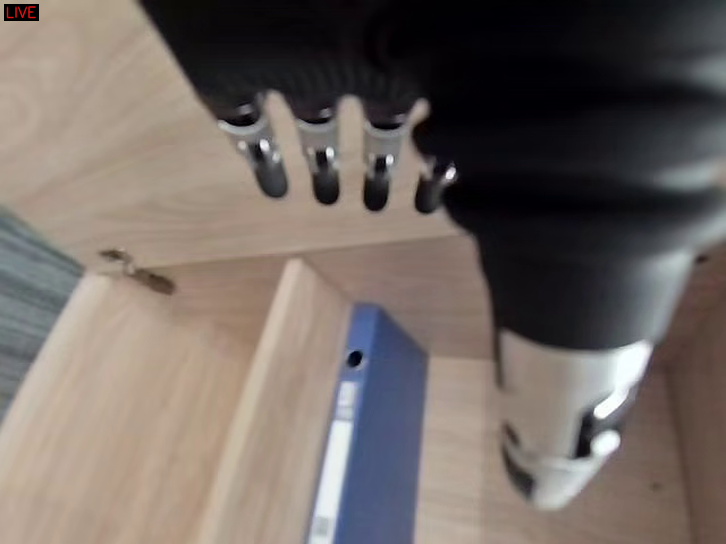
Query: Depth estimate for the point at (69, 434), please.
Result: 48.9 cm
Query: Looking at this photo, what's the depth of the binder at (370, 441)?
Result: 40.5 cm
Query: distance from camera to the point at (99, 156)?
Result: 29.5 cm
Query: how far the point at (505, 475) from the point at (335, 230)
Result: 42.3 cm
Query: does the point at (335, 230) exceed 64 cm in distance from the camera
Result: no
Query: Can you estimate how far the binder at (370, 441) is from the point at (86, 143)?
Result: 40.2 cm
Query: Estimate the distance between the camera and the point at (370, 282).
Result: 36.7 cm
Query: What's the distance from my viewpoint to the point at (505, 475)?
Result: 47.4 cm
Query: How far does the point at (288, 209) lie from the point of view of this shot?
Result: 27.9 cm
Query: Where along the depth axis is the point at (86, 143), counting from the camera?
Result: 28.6 cm
